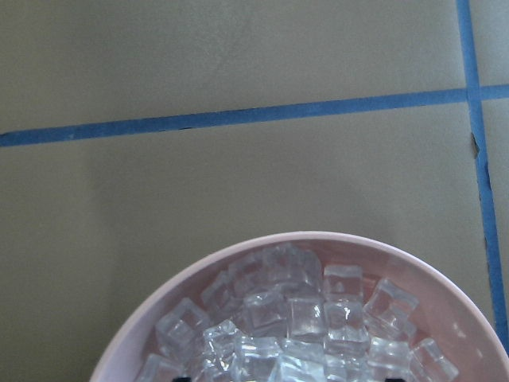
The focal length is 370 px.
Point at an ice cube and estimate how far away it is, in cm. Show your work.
Pixel: (342, 278)
Endpoints: (324, 282), (362, 283)
Span in the image = sqrt((362 - 324)^2 + (283 - 282)^2) = 38 px
Actual span ≈ 2.2 cm
Distance from the camera = focal length * actual span / span in the image = 370 * 2.2 / 38 = 21.4 cm
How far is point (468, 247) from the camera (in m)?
0.27
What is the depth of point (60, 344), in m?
0.25
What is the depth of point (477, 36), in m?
0.28
